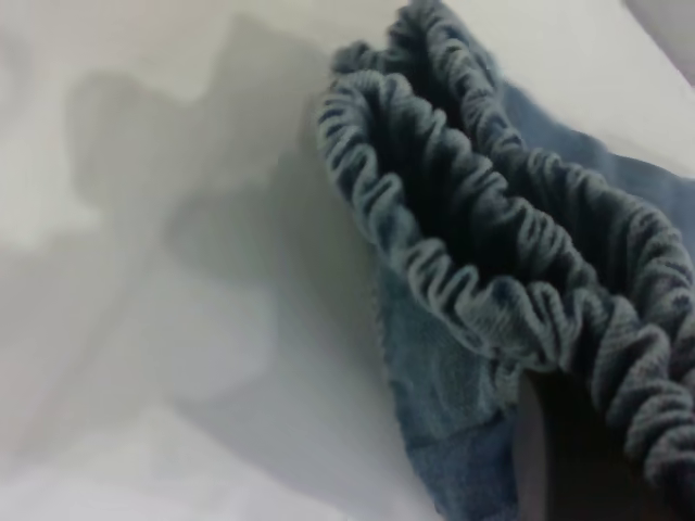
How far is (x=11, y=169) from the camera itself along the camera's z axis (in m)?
0.171

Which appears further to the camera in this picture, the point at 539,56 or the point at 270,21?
the point at 539,56

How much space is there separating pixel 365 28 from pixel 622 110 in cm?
21.2

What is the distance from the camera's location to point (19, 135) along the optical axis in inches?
6.75

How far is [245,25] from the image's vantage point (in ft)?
0.713

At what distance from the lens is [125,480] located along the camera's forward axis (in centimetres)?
20.3

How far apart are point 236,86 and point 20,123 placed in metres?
0.069

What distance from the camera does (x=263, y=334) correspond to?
231 mm

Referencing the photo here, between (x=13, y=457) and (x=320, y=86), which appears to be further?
(x=320, y=86)

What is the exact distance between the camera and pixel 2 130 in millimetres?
169

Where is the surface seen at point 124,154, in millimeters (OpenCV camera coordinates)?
(-67, -33, 194)

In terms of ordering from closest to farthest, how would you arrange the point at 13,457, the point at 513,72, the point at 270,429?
the point at 13,457, the point at 270,429, the point at 513,72

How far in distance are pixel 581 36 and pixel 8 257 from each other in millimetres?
309

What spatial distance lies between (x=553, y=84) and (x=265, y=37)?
183 mm

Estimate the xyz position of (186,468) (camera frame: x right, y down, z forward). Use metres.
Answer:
(-0.054, 0.065, 0.216)

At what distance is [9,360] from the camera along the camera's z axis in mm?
176

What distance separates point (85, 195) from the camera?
188mm
